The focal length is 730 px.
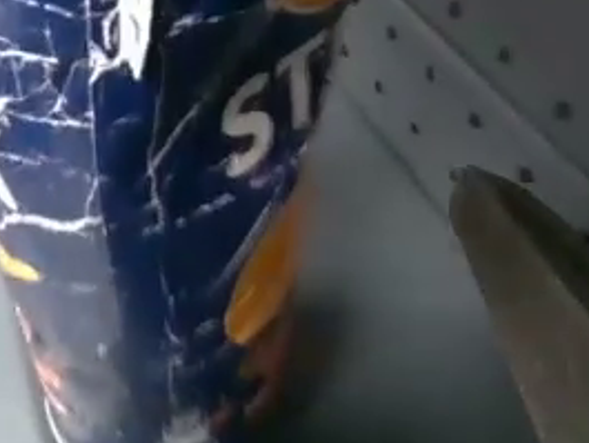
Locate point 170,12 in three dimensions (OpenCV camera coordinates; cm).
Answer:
(-1.5, -2.5, 8.4)

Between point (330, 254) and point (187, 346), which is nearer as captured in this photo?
point (187, 346)

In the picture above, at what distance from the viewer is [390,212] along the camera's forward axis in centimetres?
28.9

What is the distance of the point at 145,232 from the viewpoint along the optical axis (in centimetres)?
11.2

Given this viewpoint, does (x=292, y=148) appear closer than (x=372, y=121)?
Yes

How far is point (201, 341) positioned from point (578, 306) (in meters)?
0.069

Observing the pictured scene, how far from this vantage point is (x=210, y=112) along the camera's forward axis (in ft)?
0.328

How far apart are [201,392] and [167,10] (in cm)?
9.7

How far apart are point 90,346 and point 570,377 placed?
0.267 feet

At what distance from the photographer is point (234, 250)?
12.6 cm

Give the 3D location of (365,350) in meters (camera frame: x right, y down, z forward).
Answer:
(0.021, 0.042, 0.247)

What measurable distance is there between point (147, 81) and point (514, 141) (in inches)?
6.62

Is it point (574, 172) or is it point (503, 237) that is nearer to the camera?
point (503, 237)

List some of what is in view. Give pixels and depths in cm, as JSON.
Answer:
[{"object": "can", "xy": [130, 141], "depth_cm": 9.7}]

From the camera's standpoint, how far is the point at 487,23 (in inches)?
9.25

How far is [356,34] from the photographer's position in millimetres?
303

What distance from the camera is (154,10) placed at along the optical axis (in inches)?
3.25

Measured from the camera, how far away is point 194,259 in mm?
121
